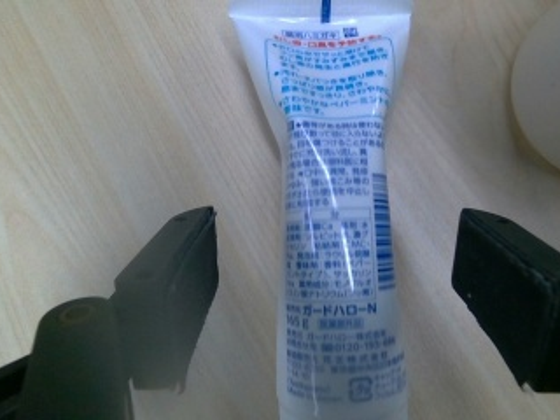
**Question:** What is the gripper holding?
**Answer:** The gripper isn't holding anything; its fingers are open.

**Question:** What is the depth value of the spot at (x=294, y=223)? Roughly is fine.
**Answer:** Its depth is about 10 cm.

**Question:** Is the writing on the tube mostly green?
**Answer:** No, the writing on the tube is mostly blue.

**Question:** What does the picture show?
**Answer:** A white toothpaste tube with blue Japanese text lies on a light wood-grain surface between two black gripper fingers, with part of a rounded pale object at the right edge.

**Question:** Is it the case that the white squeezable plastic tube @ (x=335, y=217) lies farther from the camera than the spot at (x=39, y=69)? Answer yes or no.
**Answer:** no

